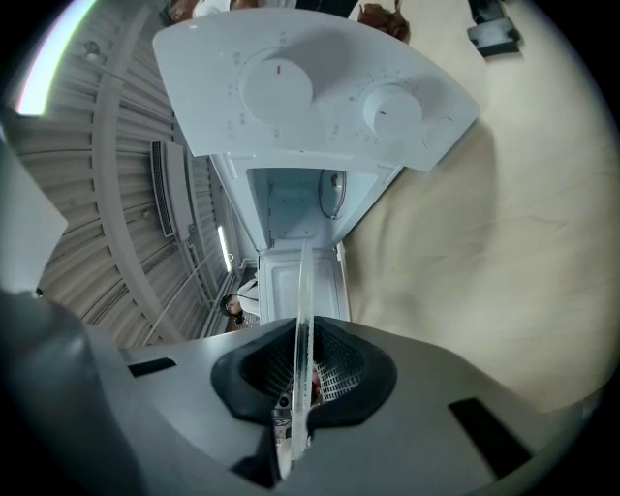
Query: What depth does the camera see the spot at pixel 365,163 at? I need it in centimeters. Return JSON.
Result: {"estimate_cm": 16.5}
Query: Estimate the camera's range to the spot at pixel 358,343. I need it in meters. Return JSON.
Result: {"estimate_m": 0.068}
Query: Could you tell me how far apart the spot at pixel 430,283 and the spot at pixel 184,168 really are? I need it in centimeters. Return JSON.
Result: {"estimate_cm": 354.8}
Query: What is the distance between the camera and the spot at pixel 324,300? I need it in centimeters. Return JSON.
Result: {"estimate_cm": 41.2}
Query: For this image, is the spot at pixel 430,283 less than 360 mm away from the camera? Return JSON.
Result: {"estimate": true}
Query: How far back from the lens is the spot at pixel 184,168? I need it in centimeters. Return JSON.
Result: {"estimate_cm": 211.1}
